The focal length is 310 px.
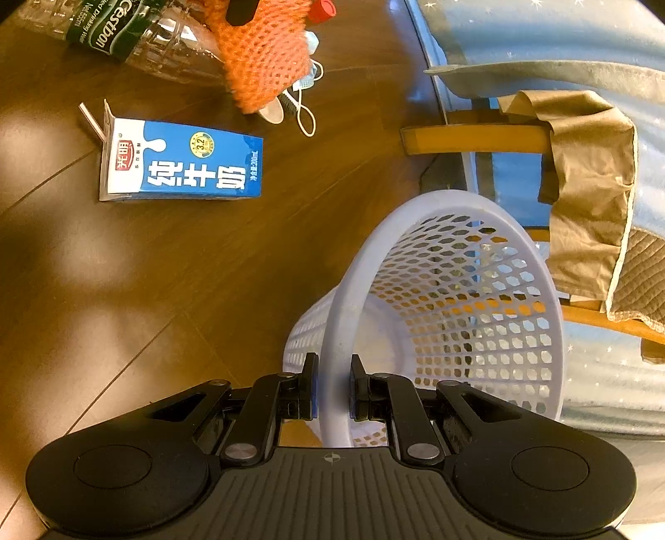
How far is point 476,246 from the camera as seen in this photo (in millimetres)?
196

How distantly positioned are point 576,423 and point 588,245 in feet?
3.246

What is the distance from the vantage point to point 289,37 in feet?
0.560

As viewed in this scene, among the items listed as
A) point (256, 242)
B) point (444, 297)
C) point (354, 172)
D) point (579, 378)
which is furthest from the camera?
point (579, 378)

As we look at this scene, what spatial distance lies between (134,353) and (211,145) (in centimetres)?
16.4

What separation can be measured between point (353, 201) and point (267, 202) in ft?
0.511

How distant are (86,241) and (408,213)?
0.207 m

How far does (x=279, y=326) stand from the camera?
1.055 feet

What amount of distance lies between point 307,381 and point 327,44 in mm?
434

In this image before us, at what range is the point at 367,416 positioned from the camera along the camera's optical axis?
0.095 m

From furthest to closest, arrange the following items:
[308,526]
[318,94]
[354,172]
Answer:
[354,172]
[318,94]
[308,526]

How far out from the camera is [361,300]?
128 millimetres

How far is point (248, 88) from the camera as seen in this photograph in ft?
0.582

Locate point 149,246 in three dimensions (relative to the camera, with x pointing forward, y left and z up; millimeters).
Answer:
(204, 135, 28)

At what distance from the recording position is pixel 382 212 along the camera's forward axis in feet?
1.579

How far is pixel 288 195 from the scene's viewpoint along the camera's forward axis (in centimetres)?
31.5

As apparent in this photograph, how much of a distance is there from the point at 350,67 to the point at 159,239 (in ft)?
1.235

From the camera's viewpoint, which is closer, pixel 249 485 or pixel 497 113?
pixel 249 485

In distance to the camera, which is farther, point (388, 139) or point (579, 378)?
point (579, 378)

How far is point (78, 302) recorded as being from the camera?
16.2cm

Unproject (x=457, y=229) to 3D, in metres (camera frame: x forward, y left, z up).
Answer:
(0.179, -0.081, 0.034)

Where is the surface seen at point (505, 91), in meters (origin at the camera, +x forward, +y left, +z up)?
(0.517, -0.406, 0.440)

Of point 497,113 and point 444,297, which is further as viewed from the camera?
point 497,113
